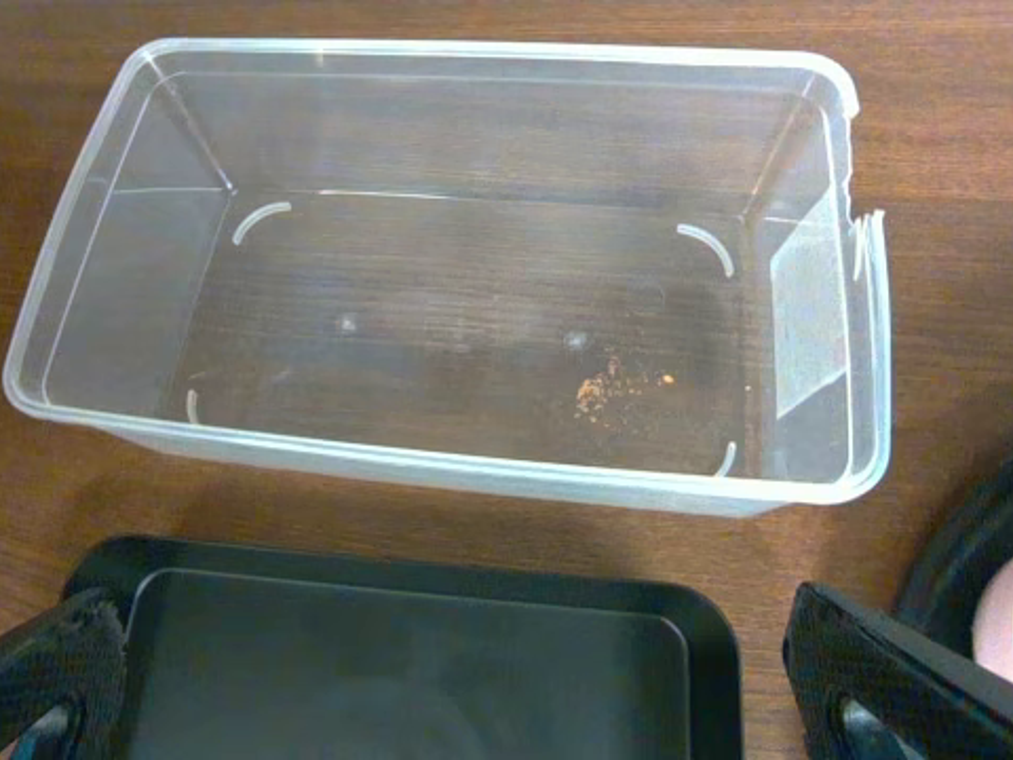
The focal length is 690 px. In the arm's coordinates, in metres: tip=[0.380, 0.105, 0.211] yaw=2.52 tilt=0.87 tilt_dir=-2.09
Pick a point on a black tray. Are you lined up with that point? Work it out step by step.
Black tray: pixel (311, 655)
Where the gripper would land if lowered vertically: (513, 658)
Gap right in the image: about -0.088 m
Gap up in the image: about 0.001 m
Image right, in the arm's axes = (cos(yaw), sin(yaw)) = (cos(2.52), sin(2.52)) = (-0.813, 0.582)
Image up, in the arm's axes = (-sin(yaw), cos(yaw)) = (-0.582, -0.813)
Move = gap right * image right + gap up * image up = -0.088 * (-0.813, 0.582) + 0.001 * (-0.582, -0.813) = (0.071, -0.052) m
Goal = tip + move = (0.380, 0.105) + (0.071, -0.052) = (0.451, 0.053) m
Length of the move = sqrt(0.071^2 + (-0.052)^2) = 0.088 m
Lined up (within 0.02 m)? 0.088 >= 0.02, so no
